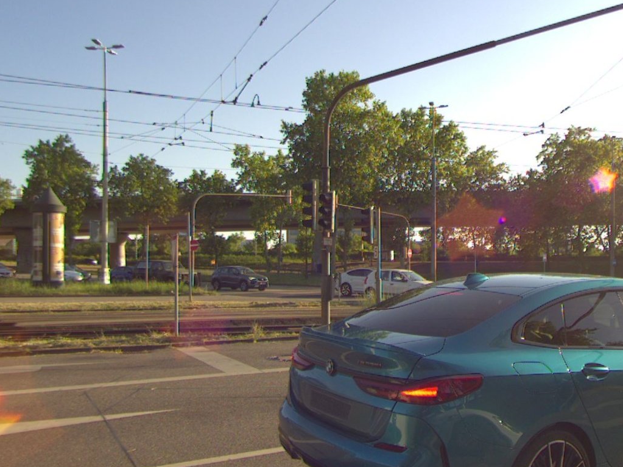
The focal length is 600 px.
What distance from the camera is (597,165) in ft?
212

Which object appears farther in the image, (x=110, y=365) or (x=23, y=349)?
(x=23, y=349)

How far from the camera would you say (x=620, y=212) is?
63.3 m

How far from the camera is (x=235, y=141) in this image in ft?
181

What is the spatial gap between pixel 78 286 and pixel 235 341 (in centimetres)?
2240

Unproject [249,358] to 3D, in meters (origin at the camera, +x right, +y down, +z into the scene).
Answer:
(-0.95, 1.87, 9.36)

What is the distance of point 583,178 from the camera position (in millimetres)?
69599

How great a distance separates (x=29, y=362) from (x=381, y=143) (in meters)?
41.3

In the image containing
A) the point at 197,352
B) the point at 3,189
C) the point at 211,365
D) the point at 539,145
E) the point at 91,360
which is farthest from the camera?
the point at 3,189

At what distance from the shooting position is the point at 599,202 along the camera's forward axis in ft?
214

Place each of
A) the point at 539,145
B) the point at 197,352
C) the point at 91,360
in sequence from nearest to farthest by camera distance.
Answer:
the point at 91,360 < the point at 197,352 < the point at 539,145

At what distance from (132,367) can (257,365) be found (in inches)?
69.3

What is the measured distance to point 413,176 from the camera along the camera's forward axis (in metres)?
54.3

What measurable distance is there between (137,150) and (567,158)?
171ft

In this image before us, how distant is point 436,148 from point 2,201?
59.7 metres

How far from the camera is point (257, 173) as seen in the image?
2163 inches

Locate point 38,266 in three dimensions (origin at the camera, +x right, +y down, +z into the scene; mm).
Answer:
(-14043, 1710, 32385)

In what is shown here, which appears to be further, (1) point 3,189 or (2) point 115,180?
(1) point 3,189

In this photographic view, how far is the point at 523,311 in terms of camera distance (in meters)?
3.29

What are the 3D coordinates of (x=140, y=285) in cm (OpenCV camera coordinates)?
(-889, 268, 3233)

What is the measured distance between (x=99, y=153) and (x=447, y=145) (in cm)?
2986

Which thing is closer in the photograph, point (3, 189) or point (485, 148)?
point (485, 148)

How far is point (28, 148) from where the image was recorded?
2771 inches
